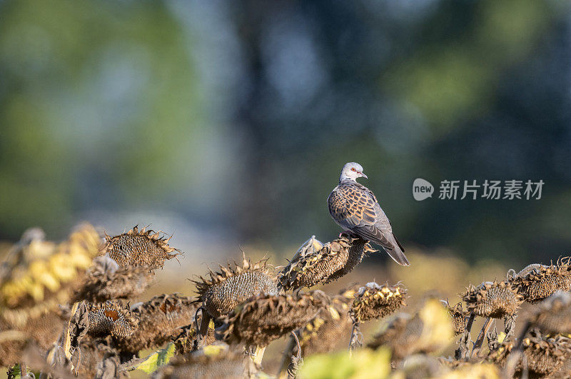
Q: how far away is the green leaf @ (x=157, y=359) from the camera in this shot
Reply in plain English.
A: Somewhere near 152.2 cm.
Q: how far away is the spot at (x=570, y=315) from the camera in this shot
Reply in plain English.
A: Somewhere near 113.3 cm.
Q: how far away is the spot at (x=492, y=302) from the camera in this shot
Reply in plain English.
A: Somewhere near 163.3 cm.
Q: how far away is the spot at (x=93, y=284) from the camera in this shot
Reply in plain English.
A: Somewhere near 112.6 cm.
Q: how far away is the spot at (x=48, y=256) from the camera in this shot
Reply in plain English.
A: Somewhere near 97.5 cm.
